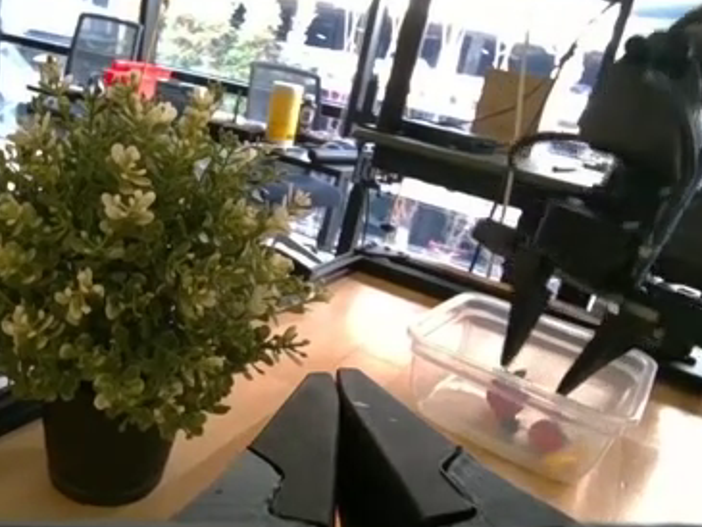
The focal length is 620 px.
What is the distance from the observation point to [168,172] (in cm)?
24.7

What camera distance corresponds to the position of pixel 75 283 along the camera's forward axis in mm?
227

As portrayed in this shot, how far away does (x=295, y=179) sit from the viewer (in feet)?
7.87

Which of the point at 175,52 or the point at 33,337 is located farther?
the point at 175,52

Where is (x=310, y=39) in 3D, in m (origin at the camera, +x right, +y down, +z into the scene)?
(-0.230, -1.213, 3.427)

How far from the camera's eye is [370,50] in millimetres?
3380

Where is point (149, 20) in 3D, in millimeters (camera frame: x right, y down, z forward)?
(-1188, -1426, 3584)

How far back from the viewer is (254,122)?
2.74 m

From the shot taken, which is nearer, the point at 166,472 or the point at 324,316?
the point at 166,472

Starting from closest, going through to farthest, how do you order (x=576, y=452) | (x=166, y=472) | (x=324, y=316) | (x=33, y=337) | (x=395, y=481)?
1. (x=395, y=481)
2. (x=33, y=337)
3. (x=166, y=472)
4. (x=576, y=452)
5. (x=324, y=316)

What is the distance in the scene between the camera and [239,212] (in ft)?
0.88

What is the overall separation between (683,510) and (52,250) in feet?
1.50

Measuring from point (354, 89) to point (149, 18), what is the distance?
1.30m

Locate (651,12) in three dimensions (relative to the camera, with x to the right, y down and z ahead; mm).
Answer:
(487, -411, 1103)

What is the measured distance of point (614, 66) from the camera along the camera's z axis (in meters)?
0.42

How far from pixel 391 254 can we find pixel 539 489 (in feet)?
1.56

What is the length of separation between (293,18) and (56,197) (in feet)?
11.31

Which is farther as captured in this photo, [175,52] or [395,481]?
[175,52]

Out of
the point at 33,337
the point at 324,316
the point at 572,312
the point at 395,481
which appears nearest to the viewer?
the point at 395,481

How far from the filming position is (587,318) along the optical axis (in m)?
0.82

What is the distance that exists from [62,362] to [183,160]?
94 mm

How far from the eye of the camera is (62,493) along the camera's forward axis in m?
0.31

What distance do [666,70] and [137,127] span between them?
1.072 feet
